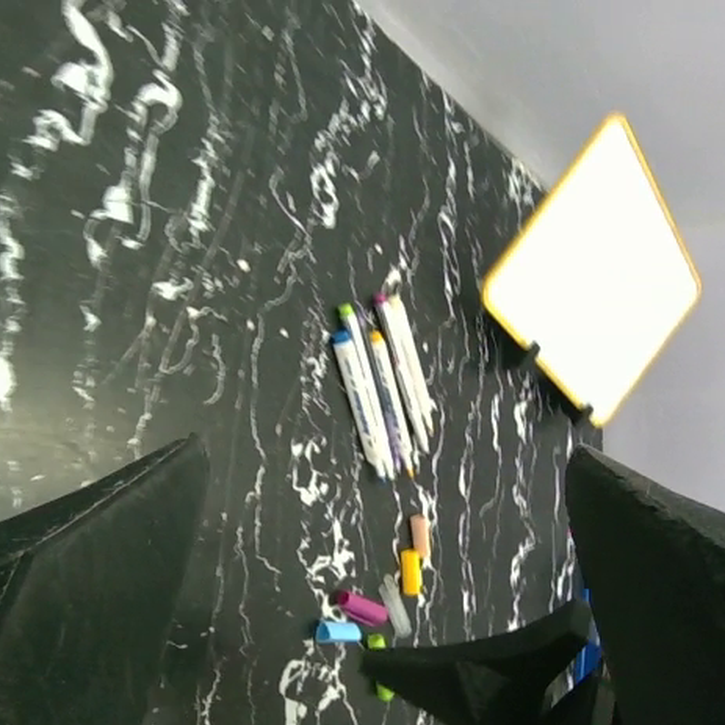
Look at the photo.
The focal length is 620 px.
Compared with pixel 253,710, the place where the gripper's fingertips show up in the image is higher.
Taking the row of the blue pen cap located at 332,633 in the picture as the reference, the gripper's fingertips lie above it.
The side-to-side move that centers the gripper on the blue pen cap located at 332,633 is 34 millimeters to the left.
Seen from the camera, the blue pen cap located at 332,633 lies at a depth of 381 millimeters.
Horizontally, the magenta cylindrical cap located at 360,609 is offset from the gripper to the left.
